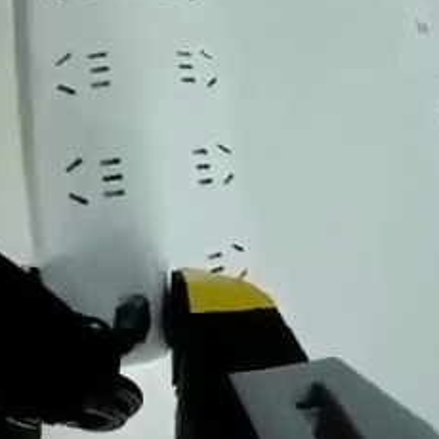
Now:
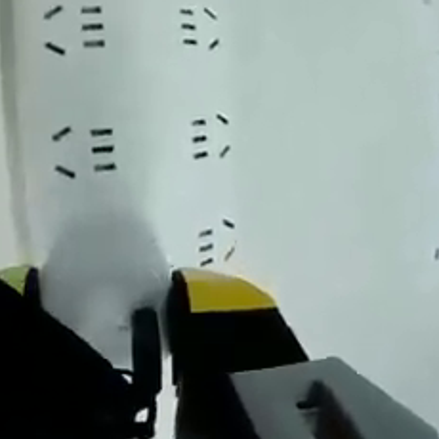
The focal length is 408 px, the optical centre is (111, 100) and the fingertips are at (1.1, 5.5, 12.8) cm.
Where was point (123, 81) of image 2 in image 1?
[128, 116]
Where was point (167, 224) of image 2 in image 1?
[175, 246]
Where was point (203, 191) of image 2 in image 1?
[209, 215]
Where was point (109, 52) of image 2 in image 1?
[115, 91]
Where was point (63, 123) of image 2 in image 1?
[76, 155]
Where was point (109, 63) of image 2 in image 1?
[115, 101]
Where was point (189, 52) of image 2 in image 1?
[189, 89]
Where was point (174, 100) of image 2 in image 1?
[176, 131]
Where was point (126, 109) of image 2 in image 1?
[132, 141]
